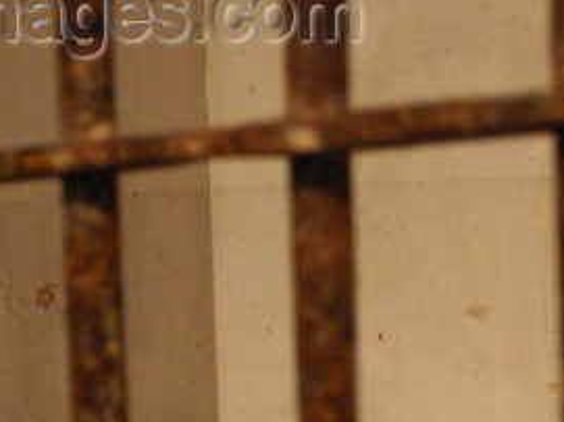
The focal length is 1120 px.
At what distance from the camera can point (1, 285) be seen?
2537 mm

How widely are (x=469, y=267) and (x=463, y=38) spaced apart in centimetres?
54

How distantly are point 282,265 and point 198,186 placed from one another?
338 millimetres

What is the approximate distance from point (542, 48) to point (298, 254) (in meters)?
2.09

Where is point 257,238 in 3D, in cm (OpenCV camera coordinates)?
(-7, 7, 300)

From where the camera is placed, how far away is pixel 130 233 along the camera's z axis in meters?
2.86

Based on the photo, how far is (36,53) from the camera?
269cm

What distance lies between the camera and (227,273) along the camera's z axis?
3.06 metres

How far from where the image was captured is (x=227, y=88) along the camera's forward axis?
306 cm

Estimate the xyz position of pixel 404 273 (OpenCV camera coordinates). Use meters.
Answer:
(0.30, 0.15, 2.74)

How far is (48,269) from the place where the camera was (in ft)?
8.67

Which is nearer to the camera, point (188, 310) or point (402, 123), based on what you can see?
point (402, 123)

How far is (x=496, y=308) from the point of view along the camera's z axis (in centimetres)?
260

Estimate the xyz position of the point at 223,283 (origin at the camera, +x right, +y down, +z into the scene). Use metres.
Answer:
(-0.16, 0.20, 3.07)

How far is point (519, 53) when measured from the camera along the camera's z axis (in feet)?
8.47

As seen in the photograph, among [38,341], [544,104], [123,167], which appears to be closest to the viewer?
[544,104]

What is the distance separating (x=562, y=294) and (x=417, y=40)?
229 cm

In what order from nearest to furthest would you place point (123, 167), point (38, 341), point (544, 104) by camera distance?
point (544, 104)
point (123, 167)
point (38, 341)

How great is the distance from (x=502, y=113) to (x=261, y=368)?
2545 mm

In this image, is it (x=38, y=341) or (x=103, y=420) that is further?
(x=38, y=341)

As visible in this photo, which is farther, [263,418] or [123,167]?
[263,418]

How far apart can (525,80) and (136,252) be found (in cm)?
105

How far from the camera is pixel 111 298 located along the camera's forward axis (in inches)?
25.4
